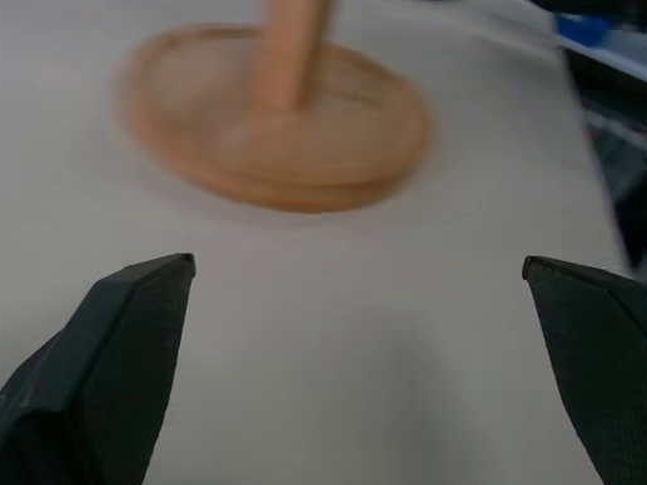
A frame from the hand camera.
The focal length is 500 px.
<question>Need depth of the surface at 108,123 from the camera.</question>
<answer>The surface at 108,123 sits 7.3 in from the camera.</answer>
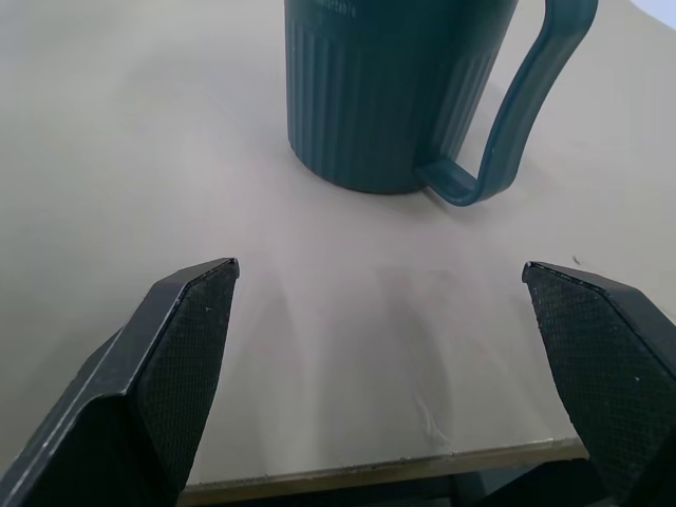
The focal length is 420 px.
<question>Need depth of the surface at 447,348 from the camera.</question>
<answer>The surface at 447,348 sits 4.9 in from the camera.</answer>
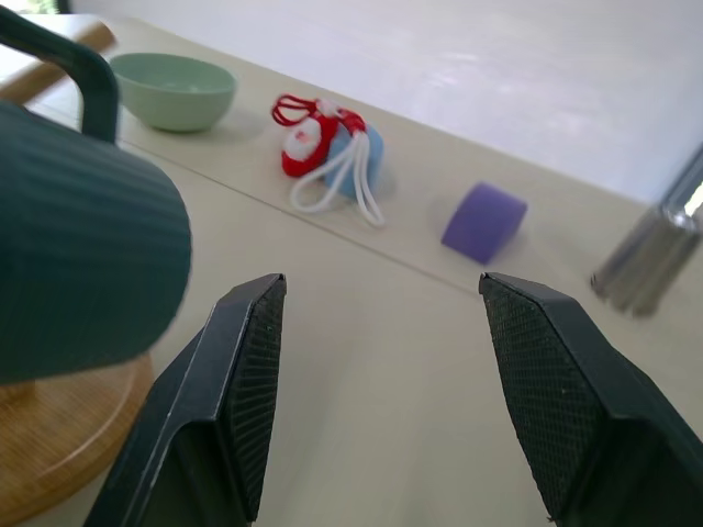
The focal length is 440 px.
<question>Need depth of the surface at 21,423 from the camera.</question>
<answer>The surface at 21,423 sits 7.4 in from the camera.</answer>
